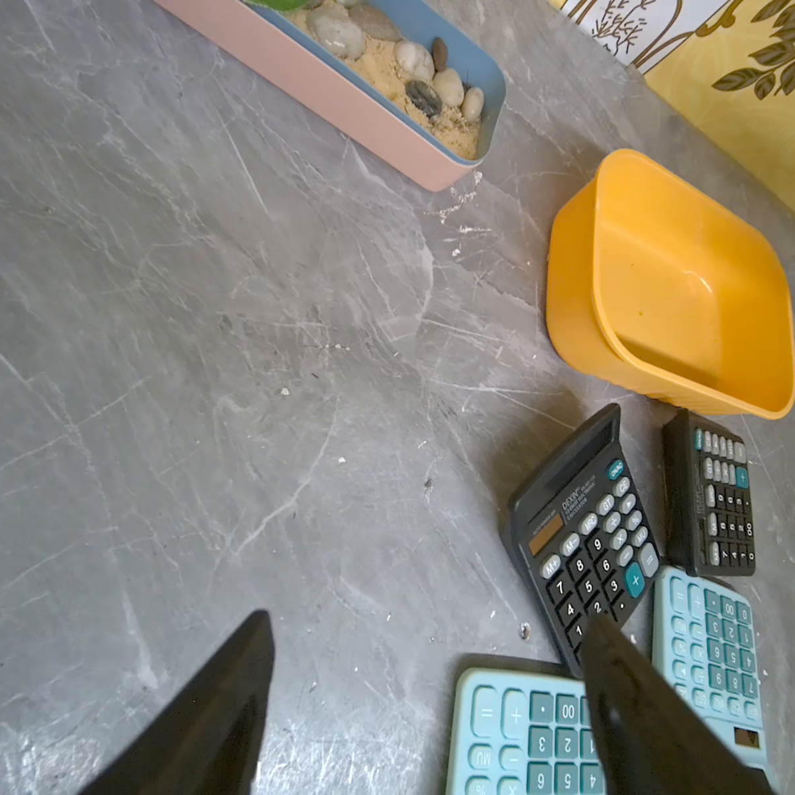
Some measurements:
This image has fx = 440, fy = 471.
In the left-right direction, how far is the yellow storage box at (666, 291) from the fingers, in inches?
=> That's 9.3 in to the right.
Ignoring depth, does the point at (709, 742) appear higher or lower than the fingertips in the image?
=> In the image, the point at (709, 742) appears lower than the fingertips.
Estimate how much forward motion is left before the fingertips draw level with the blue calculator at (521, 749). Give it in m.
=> 0.082 m.
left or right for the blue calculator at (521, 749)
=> Right, I think.
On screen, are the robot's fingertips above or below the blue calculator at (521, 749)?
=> The robot's fingertips appear above the blue calculator at (521, 749) in the frame.
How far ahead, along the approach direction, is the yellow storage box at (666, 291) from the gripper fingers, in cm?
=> Roughly 35.9 cm ahead of the tips.
